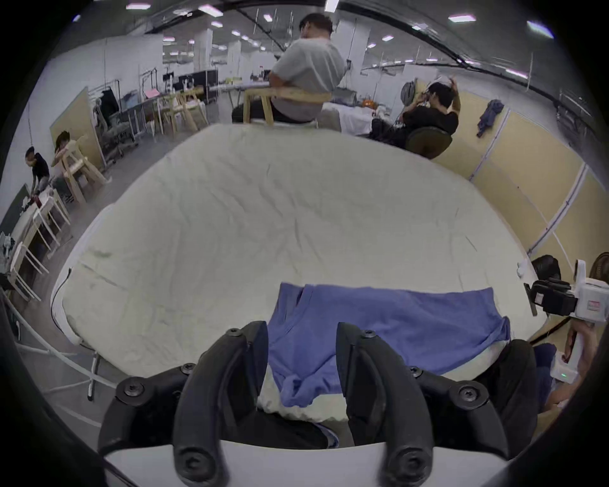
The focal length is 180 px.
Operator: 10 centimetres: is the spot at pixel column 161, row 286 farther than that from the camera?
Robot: Yes.
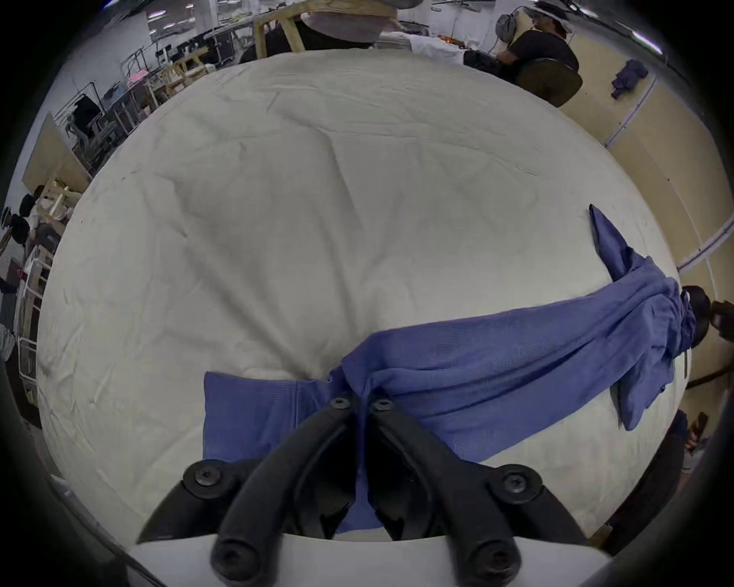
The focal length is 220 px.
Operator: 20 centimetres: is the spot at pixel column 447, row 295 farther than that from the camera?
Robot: No.
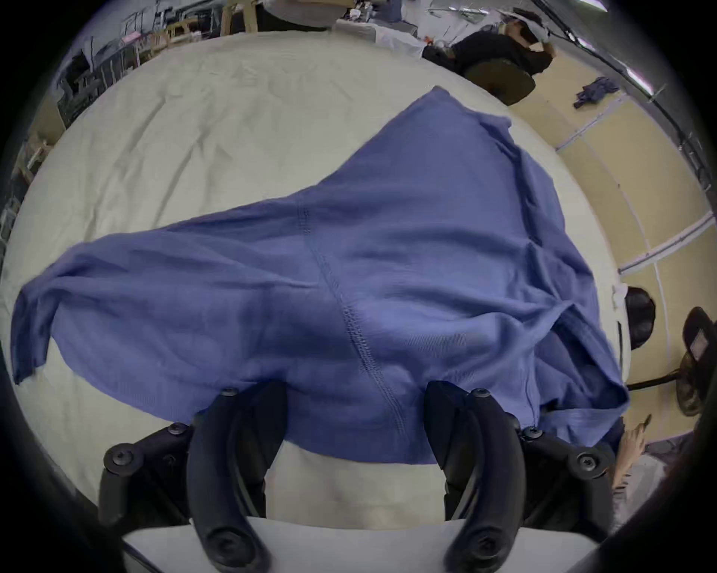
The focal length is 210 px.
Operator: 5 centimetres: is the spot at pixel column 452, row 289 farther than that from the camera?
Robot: Yes.
